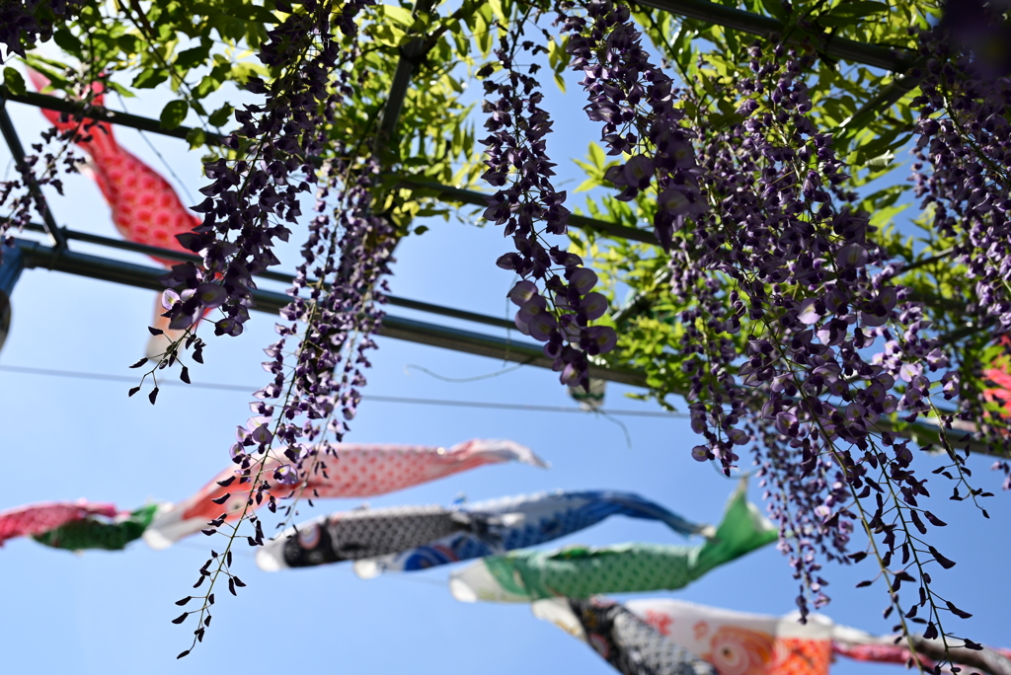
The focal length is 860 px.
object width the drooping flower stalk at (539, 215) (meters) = 0.07
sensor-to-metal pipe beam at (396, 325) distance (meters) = 1.76
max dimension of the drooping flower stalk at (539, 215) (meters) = 0.33
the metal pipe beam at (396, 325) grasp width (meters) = 0.04
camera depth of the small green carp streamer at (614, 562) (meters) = 3.09
